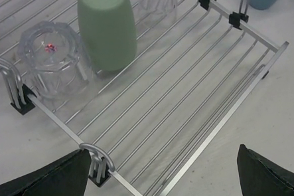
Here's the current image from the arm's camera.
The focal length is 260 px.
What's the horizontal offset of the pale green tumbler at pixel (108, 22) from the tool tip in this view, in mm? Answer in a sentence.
Measured sideways from the fingers, the position of the pale green tumbler at pixel (108, 22) is 67 mm to the left.
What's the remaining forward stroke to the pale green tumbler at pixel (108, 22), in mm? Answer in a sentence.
Along where the gripper points, the separation between its tips and the pale green tumbler at pixel (108, 22) is 201 mm.
